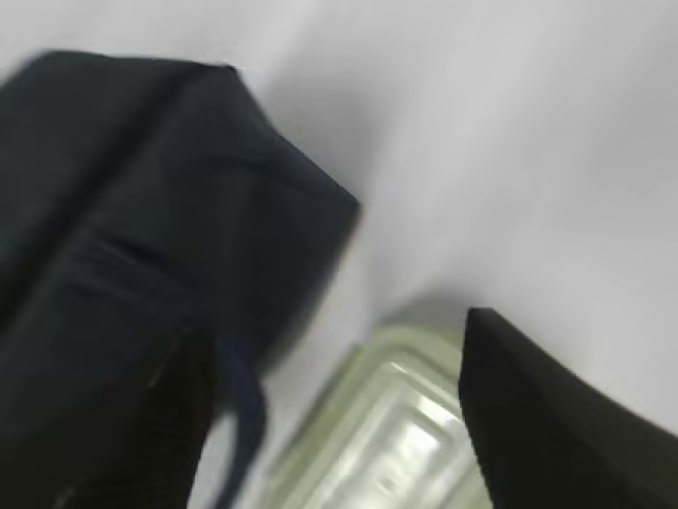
For the fingers to line up with the lunch box seen at (393, 435), the hand should shift 30mm right.
For the fingertips to be even with the lunch box seen at (393, 435), the arm must advance 94mm.
Pointing the TCP at the lunch box seen at (393, 435) means moving it in the image down.
